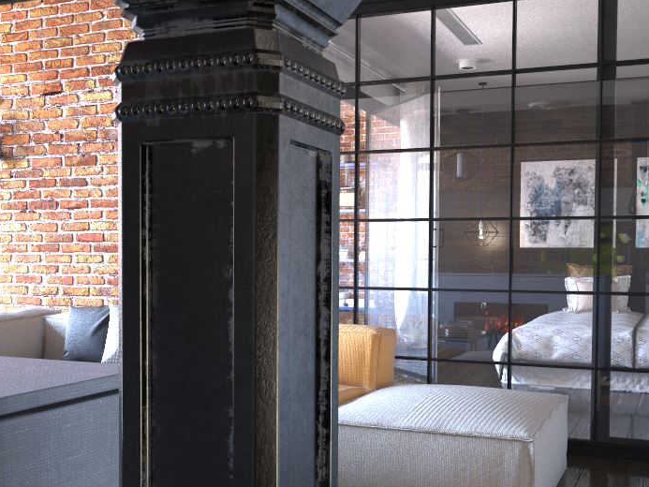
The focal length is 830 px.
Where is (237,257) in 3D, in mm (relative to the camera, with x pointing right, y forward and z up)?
(-68, 645, -11)

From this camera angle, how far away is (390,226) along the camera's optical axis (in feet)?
14.9

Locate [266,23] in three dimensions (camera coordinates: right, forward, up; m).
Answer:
(-0.05, 0.67, 0.17)

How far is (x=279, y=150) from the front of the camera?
0.65 metres

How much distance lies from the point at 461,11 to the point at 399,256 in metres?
1.32

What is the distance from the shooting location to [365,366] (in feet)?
13.0

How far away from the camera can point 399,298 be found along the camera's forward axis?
4.51 meters

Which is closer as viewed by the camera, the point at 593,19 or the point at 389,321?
the point at 593,19

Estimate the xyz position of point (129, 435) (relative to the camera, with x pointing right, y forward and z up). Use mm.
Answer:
(-162, 683, -160)

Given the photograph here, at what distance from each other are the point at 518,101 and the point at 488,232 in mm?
683

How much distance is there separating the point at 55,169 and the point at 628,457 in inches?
145

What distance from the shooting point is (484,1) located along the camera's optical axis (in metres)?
4.36

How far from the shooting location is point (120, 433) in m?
0.70

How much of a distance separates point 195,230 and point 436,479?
101 inches

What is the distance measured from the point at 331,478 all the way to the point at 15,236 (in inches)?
196

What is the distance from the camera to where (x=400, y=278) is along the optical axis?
14.8 ft

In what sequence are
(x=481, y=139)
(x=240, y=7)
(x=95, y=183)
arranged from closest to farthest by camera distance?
(x=240, y=7) < (x=481, y=139) < (x=95, y=183)

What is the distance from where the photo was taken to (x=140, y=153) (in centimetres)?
68

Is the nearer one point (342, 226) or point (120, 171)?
point (120, 171)

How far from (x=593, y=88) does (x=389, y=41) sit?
111cm

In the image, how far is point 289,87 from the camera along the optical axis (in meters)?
0.67

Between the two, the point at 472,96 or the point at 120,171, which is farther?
the point at 472,96

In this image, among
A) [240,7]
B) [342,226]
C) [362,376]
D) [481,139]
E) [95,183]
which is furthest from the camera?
[95,183]
